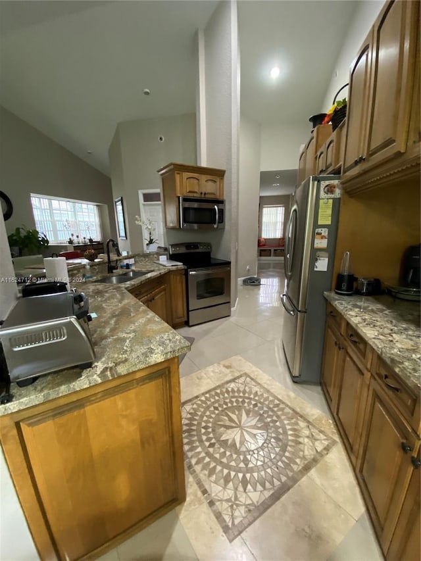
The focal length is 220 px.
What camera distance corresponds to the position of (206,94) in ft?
11.0

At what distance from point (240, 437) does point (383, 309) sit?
4.10 ft

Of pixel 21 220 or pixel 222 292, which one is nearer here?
pixel 222 292

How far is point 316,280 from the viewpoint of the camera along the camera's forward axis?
178 centimetres

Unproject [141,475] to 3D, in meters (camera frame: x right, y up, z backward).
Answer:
(-0.31, -0.86, -0.98)

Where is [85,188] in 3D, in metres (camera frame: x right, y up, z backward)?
(-4.29, 3.17, -7.66)

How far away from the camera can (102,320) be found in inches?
49.9

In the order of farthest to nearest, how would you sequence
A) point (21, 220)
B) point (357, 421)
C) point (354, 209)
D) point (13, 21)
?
point (21, 220), point (13, 21), point (354, 209), point (357, 421)

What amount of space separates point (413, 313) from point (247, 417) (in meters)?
1.30

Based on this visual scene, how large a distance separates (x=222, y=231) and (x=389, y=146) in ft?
8.07

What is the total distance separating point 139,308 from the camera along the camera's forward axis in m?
1.46

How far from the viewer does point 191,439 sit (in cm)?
153

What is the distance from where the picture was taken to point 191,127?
4.66m

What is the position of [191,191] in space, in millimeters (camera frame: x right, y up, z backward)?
(-264, 1209, -3031)

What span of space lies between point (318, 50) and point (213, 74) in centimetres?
171

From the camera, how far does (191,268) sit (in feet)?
9.86

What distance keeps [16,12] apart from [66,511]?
494 cm

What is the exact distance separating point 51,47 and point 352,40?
421 centimetres

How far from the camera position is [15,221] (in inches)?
205

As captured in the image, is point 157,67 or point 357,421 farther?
point 157,67

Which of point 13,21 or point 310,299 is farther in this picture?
point 13,21

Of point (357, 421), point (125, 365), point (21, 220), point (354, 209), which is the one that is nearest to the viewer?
point (125, 365)

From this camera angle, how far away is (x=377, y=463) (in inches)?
39.6
